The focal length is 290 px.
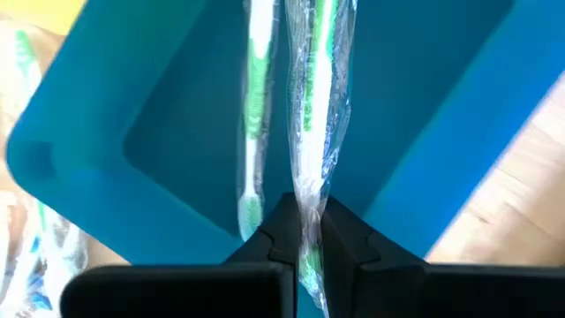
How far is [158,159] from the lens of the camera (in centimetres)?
19.6

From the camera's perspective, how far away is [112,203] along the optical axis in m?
0.156

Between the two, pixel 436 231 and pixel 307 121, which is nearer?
pixel 307 121

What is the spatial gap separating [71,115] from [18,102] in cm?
9.6

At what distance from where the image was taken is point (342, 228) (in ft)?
0.251

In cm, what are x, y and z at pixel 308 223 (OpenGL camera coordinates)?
(0.9, -2.1, -9.1)

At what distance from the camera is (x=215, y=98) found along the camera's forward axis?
190mm

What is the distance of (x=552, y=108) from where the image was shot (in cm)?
17.3

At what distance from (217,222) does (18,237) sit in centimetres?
14.1

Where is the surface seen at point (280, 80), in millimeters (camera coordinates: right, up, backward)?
(-1, 48, -182)

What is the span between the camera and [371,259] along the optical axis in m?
0.061

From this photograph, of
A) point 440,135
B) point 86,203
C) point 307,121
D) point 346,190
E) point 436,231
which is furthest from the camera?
point 346,190

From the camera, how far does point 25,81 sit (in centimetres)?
20.2

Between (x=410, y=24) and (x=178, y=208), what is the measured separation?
0.623 feet

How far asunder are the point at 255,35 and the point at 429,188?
0.431ft

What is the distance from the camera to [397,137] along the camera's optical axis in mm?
182

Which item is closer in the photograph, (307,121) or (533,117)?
(307,121)
